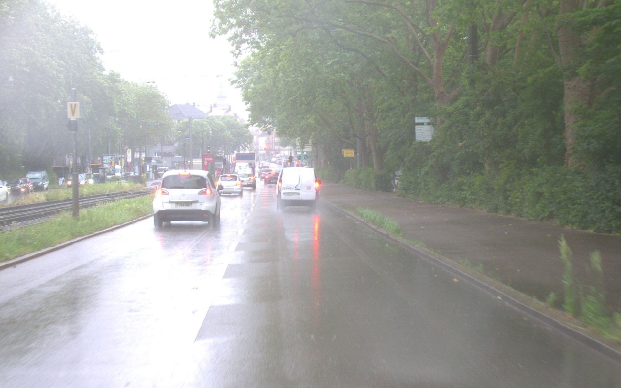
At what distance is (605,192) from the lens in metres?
23.9

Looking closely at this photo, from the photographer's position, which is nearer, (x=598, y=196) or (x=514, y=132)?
(x=598, y=196)

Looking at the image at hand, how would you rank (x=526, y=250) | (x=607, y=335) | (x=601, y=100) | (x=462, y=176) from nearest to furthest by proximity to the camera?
(x=607, y=335)
(x=526, y=250)
(x=601, y=100)
(x=462, y=176)

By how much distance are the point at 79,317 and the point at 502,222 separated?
11211 mm

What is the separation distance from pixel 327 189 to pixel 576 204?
63.0ft

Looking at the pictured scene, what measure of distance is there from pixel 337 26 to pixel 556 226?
29.8m

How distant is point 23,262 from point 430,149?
102 ft

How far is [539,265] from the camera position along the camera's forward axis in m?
16.8

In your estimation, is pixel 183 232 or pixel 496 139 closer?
pixel 183 232

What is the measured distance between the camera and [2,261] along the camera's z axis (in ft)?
57.5

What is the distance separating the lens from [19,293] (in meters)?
13.6

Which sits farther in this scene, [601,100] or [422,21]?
[422,21]

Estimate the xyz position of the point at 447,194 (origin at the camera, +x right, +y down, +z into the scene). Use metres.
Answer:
(5.86, 0.18, 46.80)

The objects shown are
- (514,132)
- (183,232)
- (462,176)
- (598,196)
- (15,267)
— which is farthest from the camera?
(462,176)

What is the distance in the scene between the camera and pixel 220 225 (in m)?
30.8

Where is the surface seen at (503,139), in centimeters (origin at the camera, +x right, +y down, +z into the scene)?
(632, -161, 3587)

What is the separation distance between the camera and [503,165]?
38188mm

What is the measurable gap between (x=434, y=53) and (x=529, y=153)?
61.5ft

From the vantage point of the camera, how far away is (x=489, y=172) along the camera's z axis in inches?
1542

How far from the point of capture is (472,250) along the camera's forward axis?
20515 millimetres

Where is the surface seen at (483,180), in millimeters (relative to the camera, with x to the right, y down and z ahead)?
(6091, -343, 38676)

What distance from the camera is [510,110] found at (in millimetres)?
34091

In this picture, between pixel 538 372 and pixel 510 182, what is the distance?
986 inches
